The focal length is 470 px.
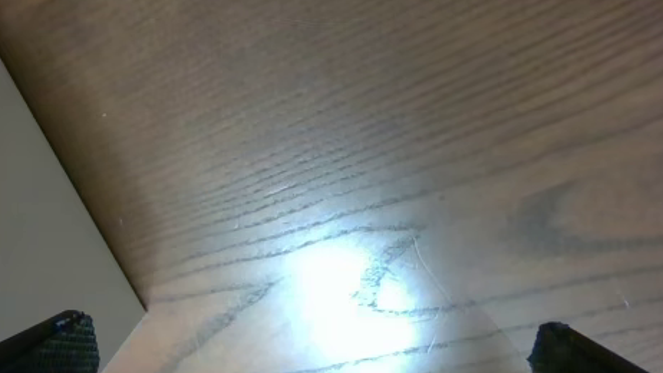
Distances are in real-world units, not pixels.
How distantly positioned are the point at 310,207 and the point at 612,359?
17.8 cm

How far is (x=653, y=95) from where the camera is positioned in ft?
0.714

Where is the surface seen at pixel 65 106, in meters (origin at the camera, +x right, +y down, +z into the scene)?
(-0.139, -0.042, 0.236)

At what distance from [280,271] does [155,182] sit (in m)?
0.083

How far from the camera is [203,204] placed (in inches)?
9.77

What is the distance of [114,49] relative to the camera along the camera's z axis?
226 mm

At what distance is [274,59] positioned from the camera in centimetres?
22.3

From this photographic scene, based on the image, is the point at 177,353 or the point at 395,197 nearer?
the point at 395,197

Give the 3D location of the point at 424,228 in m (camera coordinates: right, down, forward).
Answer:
(0.048, 0.022, 0.245)

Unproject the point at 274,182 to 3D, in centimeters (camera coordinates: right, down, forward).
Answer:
(-3.0, -0.2, 24.2)

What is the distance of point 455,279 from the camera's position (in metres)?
0.252

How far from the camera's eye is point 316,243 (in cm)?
25.1

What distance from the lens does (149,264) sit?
26.2 centimetres

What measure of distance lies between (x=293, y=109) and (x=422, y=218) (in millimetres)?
86

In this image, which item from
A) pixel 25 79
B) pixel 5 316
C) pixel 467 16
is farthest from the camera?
pixel 25 79

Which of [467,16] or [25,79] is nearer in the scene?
[467,16]

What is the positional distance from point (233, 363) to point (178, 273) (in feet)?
0.217

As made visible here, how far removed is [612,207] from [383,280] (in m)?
0.119

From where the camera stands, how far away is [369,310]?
262mm

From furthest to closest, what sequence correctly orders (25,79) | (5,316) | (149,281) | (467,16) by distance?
(149,281) > (25,79) > (467,16) > (5,316)

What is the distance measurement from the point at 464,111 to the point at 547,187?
5.7cm

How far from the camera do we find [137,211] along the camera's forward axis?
252 mm

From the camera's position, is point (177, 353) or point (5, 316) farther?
point (177, 353)
